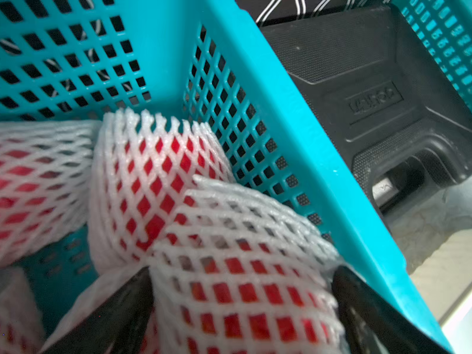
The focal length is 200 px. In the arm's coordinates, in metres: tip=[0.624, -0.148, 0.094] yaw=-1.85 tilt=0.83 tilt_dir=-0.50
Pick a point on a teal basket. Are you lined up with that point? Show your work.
Teal basket: pixel (181, 58)
Going straight down, the gripper lands at: (242, 275)
Error right in the image ≈ -0.046 m
Error up in the image ≈ 0.141 m
Image right, in the arm's axes = (cos(yaw), sin(yaw)) = (cos(-1.85), sin(-1.85)) = (-0.276, -0.961)
Image up, in the arm's axes = (-sin(yaw), cos(yaw)) = (0.961, -0.276)
Move = error right × image right + error up × image up = -0.046 × (-0.276, -0.961) + 0.141 × (0.961, -0.276) = (0.148, 0.005) m
Target = tip + move = (0.624, -0.148) + (0.148, 0.005) = (0.772, -0.143) m
Length of the move = √(0.148² + 0.005²) = 0.148 m
Lined up (within 0.02 m)? 0.148 ≥ 0.02, so no
